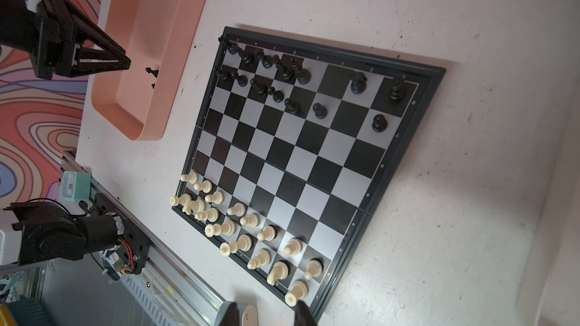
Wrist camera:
### Select the object closer to the gripper's fingertips: the board at (307, 168) or the black chessman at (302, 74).
The board

### Should a helper move the black pawn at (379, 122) left or right, as seen here, to put it in line with the gripper?
Left

### If we drive the gripper forward 22 centimetres, do the fingertips stop short of the point where they'd be even with the black pawn? Reply YES or NO.
NO

